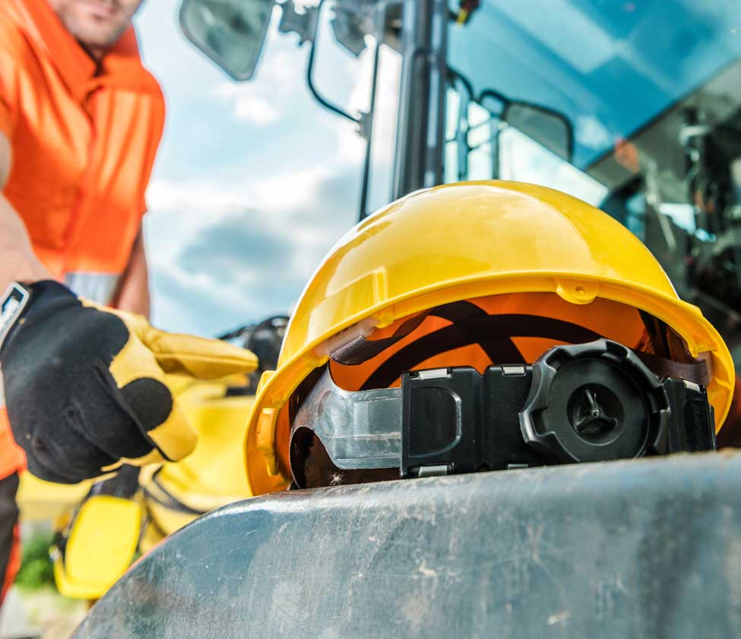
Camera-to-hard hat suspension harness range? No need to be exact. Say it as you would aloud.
sixteen inches

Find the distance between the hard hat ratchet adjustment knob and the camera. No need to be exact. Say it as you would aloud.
fifteen inches

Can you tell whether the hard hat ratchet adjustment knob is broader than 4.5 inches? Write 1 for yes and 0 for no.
0

